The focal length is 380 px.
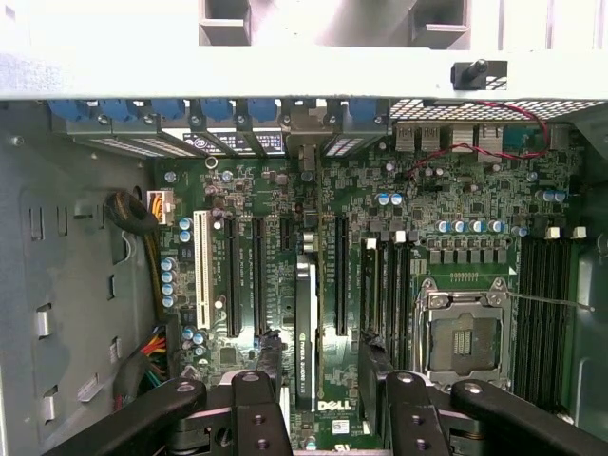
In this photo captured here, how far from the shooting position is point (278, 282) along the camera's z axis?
28.3 cm

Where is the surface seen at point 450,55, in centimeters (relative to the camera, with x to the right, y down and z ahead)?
(5.0, -6.0, 12.6)

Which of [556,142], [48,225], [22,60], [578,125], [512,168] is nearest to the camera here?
[22,60]

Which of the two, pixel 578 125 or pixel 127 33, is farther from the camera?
pixel 127 33

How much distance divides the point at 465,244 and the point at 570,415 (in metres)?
0.163

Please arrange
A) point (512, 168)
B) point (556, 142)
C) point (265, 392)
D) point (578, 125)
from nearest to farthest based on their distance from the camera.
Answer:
point (265, 392) → point (578, 125) → point (556, 142) → point (512, 168)

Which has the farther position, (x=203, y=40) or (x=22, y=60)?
(x=203, y=40)

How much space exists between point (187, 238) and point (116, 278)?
5.8 cm

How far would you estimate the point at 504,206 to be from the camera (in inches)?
11.12

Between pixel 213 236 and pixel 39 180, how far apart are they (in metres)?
0.130

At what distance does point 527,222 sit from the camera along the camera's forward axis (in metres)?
0.284

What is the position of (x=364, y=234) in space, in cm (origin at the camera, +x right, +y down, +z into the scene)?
(4.6, 0.1, 28.1)

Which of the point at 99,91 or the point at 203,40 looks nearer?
the point at 99,91

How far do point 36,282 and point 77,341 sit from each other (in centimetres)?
4.5

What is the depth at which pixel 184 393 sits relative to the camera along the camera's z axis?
0.094 meters

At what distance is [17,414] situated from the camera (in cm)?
14.6

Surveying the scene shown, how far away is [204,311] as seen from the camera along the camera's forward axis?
272 millimetres

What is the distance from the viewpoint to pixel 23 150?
14.9 cm

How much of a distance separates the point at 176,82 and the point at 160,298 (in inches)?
7.78

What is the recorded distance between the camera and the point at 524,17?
289 millimetres

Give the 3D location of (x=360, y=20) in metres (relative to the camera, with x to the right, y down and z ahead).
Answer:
(0.043, -0.161, 0.281)

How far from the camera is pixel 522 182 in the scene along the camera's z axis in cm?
28.2

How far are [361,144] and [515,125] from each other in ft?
0.394
